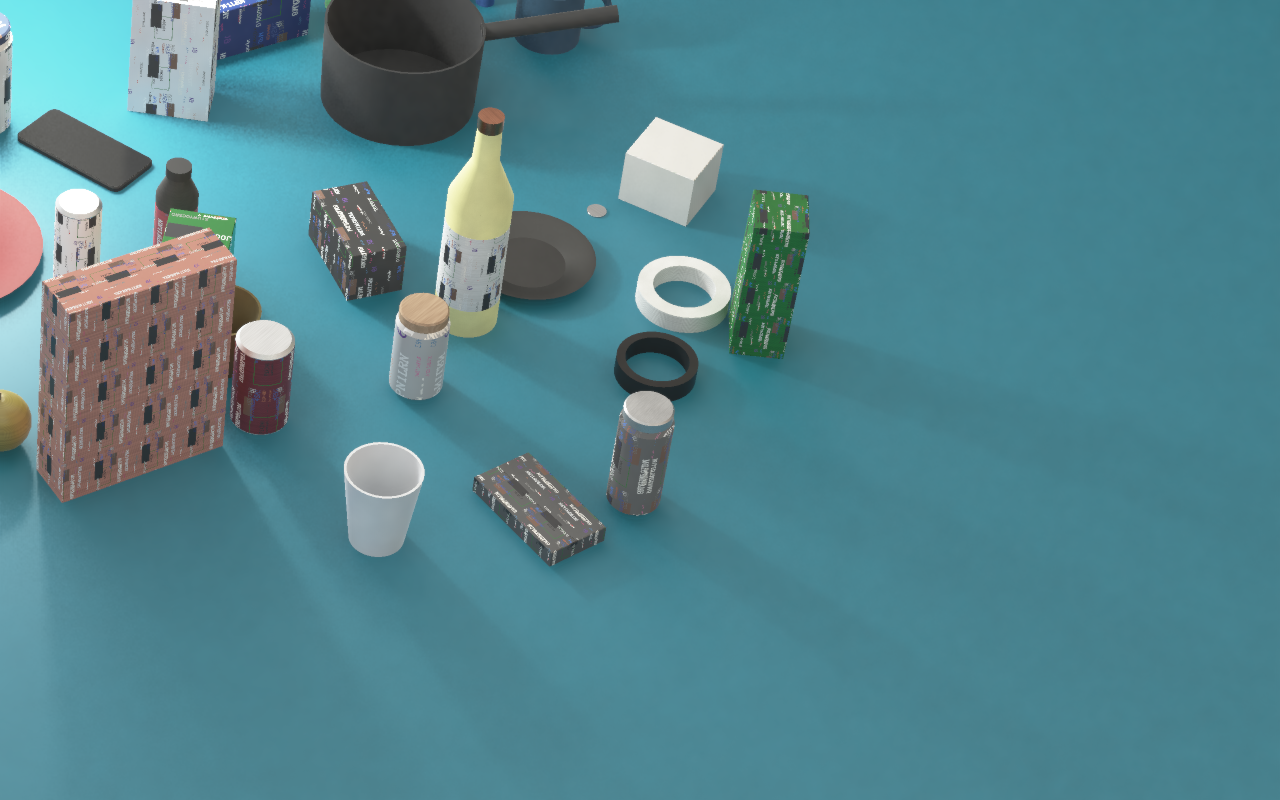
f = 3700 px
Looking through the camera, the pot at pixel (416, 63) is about 4.70 m away.
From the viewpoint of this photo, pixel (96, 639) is 3.90 m away.
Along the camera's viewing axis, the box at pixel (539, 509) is 4.11 m out.
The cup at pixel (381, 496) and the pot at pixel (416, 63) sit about 0.90 m from each other.
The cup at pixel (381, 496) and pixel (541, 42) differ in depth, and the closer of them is the cup at pixel (381, 496).
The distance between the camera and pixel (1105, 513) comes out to 4.26 m.
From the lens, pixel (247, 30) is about 4.65 m away.
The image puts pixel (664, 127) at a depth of 4.56 m.
